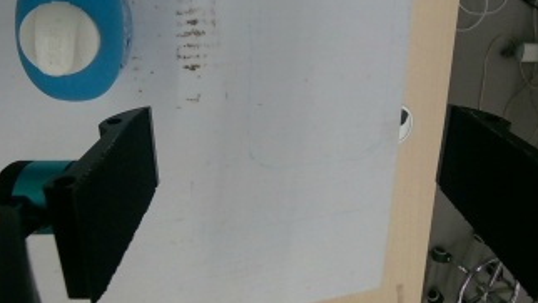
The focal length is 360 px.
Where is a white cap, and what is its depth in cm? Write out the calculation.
Position in the image: (59, 32)
Edges: (33, 63), (84, 12)
Apparent size = sqrt((84 - 33)^2 + (63 - 12)^2) = 72 px
Physical size ≈ 3.1 cm
Depth = focal length * physical size / apparent size = 360 * 3.1 / 72 = 15.5 cm
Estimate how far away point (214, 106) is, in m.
0.389
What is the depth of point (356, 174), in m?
0.464
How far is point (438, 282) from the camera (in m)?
1.535
